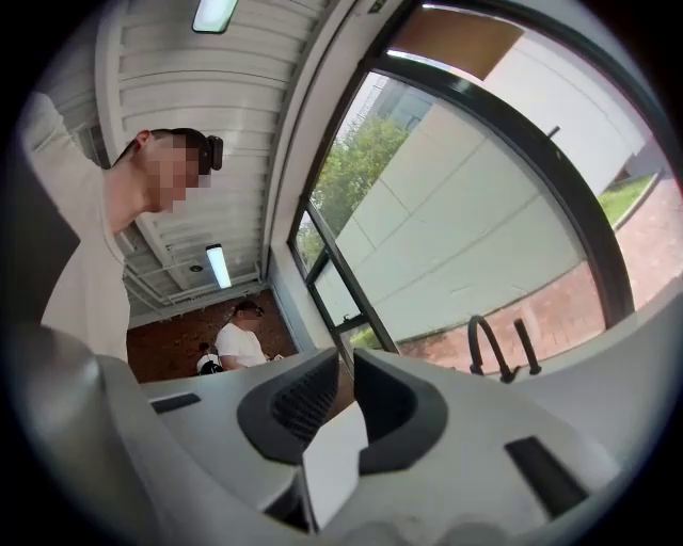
What is the distance between the camera and the point at (236, 160) (feet)? approximately 4.3ft
depth from camera for the point at (217, 302)
Measure in feet. approximately 8.9ft
I'd like the distance from the camera to the point at (280, 303). Measure in feet. approximately 10.1ft
Checking: how far is the point at (217, 302) from the point at (345, 183) (feet)? approximately 10.6ft
